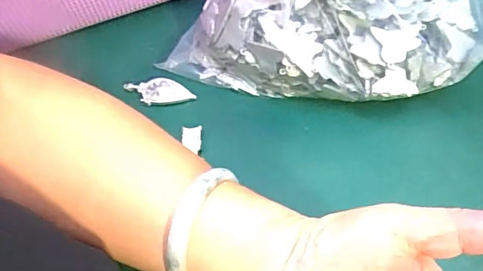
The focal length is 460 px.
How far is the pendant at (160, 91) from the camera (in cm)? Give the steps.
Endpoints: (123, 86), (196, 98)
Real span ≈ 6.2 cm
Span in pixels = √((196 − 123)² + (98 − 86)²) = 74 px
Depth = focal length × real span ÷ span in pixels = 460 × 6.2 ÷ 74 = 38.5 cm
